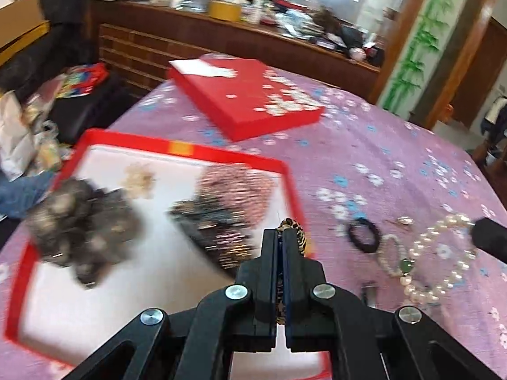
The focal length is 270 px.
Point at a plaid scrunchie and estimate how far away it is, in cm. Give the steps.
Position in the image: (238, 185)
Endpoints: (205, 168), (267, 205)
Size in the image = sqrt((267 - 205)**2 + (205 - 168)**2) = 72 px
True size ~ 7.8 cm
Distance from the camera = focal length * true size / size in the image = 270 * 7.8 / 72 = 29.2 cm
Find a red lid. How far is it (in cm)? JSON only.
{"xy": [247, 96], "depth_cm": 46.8}
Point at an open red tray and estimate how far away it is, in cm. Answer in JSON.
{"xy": [105, 140], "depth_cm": 29.2}
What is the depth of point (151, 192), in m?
0.277
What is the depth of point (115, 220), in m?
0.200
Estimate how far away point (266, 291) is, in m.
0.079
